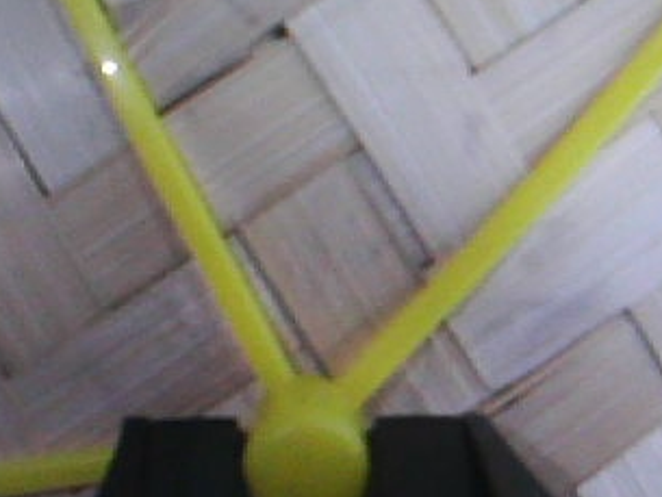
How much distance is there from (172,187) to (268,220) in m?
0.012

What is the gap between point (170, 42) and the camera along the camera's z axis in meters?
0.127

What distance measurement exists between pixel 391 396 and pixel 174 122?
42 millimetres

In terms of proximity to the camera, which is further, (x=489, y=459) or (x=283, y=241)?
(x=283, y=241)

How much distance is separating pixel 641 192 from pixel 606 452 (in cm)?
3.2

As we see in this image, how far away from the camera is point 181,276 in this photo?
0.127 meters

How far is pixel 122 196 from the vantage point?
0.128m

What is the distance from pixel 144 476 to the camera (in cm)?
10.2

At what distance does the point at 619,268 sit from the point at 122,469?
0.065 meters

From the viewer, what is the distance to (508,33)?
130 mm

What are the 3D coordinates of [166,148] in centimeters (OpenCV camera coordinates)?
(-2.0, -1.2, 12.7)

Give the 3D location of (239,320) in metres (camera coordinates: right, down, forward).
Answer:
(-0.011, 0.008, 0.125)

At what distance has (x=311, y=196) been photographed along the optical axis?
127 millimetres

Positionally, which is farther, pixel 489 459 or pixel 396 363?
pixel 396 363

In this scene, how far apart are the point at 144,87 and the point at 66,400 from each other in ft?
0.129

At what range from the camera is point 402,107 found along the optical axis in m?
0.128

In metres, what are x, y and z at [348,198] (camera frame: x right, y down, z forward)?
(0.002, -0.006, 0.127)

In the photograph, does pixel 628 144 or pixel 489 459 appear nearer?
pixel 489 459

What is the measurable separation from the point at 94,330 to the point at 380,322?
1.37 inches

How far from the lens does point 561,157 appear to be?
0.426 feet

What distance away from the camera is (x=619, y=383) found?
13.3cm
